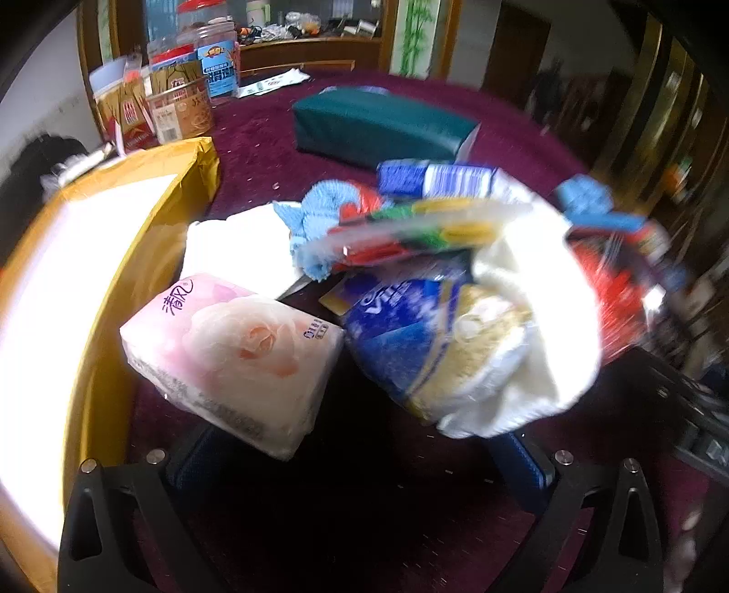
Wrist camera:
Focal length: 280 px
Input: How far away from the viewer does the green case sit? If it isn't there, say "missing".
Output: It's 17.1 cm away.
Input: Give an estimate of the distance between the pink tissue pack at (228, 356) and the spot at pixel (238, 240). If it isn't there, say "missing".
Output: ~7.3 cm
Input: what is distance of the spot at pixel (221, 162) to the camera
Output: I'd estimate 21.8 cm.
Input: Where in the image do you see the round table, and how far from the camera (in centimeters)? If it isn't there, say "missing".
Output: (274, 151), 22.9 cm
